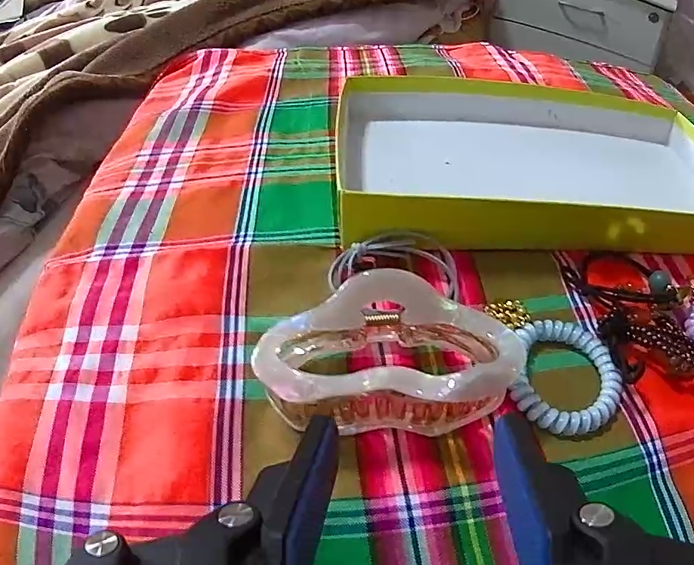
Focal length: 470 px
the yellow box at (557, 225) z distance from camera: 20.9 centimeters
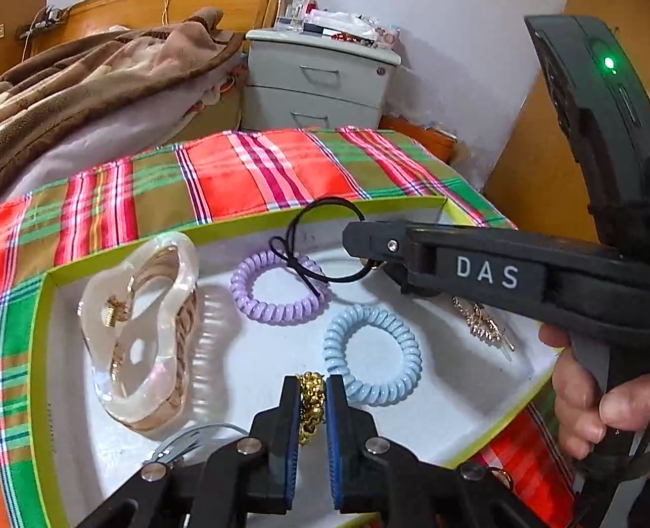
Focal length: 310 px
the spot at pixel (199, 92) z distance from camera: 58.7 centimeters
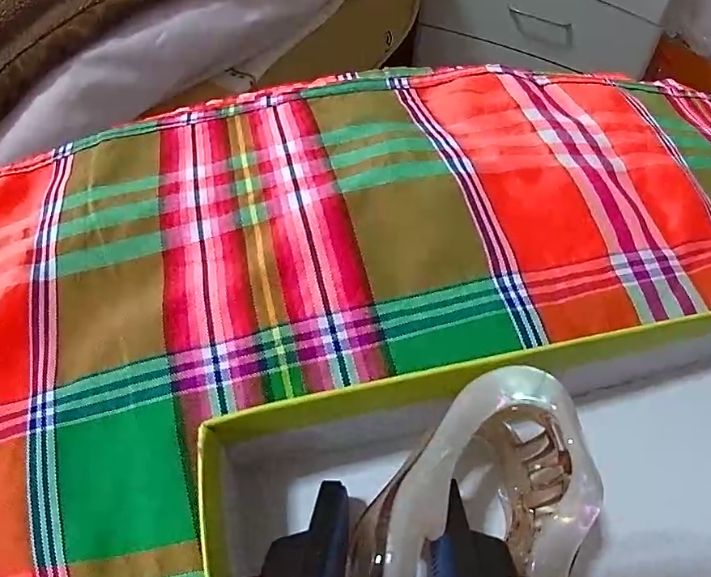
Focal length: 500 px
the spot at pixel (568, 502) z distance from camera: 8.9 centimeters
